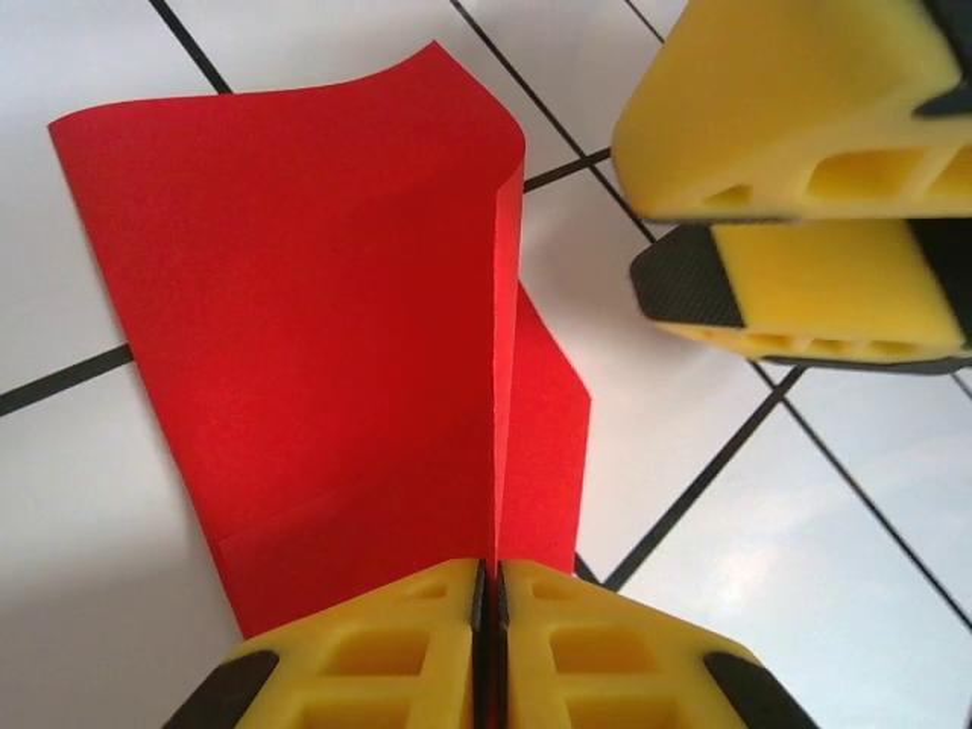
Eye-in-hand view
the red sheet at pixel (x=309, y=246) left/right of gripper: Left.
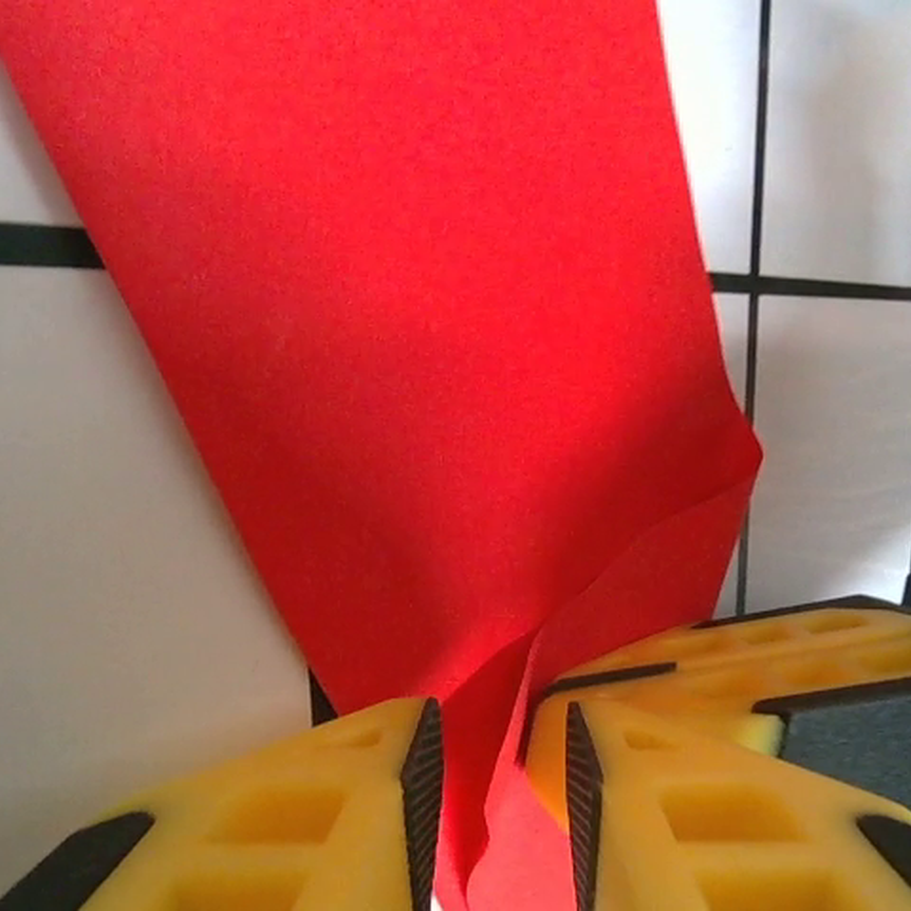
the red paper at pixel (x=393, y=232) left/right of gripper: Left.
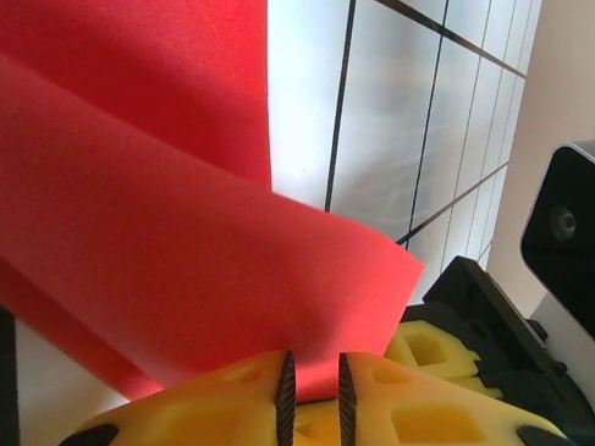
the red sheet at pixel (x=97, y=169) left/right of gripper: Left.
